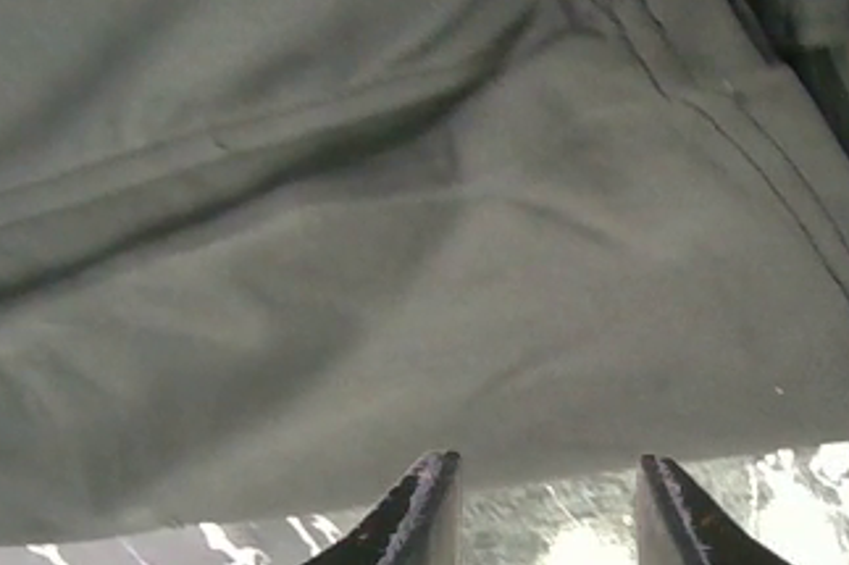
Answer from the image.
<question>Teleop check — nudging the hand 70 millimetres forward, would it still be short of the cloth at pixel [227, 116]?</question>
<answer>yes</answer>
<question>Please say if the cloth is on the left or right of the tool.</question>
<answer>left</answer>
